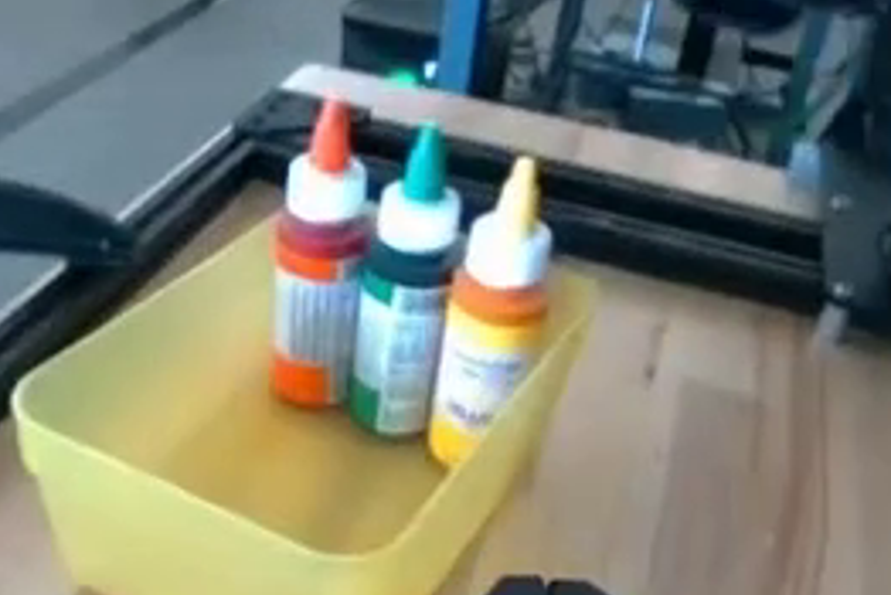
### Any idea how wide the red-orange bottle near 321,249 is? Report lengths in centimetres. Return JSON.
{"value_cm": 3}

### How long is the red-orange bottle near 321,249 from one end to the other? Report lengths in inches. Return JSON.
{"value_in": 5}

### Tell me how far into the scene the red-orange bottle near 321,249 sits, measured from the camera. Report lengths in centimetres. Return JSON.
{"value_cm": 40}

